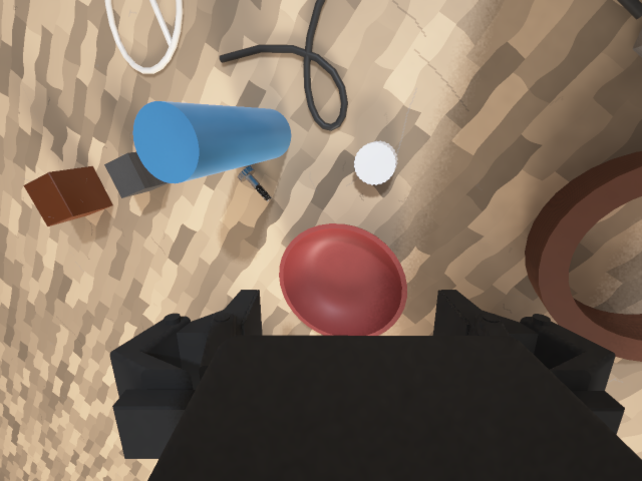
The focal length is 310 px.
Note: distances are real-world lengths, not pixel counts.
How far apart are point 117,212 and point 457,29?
27.1 centimetres

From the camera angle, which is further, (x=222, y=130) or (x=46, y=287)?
(x=46, y=287)

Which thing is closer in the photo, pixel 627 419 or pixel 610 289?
pixel 610 289

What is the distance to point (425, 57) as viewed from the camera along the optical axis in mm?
157

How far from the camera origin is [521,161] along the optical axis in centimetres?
16.0

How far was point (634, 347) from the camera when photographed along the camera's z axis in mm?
152

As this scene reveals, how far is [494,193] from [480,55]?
6.9 cm

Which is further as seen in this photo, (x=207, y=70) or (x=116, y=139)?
(x=116, y=139)

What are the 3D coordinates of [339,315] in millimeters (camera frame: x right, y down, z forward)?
(13, 52, 216)

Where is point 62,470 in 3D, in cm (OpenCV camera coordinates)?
(-40.9, 36.5, 49.1)

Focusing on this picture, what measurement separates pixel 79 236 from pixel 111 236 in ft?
0.131

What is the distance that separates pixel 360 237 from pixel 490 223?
0.073 m

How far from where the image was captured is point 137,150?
0.400ft

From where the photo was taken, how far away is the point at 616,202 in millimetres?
134

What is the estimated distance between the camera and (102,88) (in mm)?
221

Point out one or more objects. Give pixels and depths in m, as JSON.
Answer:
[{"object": "cap", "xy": [375, 162], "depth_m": 0.169}, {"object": "cylinder", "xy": [206, 138], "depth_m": 0.117}, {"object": "block", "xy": [131, 175], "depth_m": 0.209}, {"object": "bowl", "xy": [343, 281], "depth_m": 0.212}, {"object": "bolt", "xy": [254, 181], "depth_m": 0.201}]

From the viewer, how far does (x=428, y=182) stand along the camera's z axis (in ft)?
0.580

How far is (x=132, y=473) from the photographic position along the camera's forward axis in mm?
420
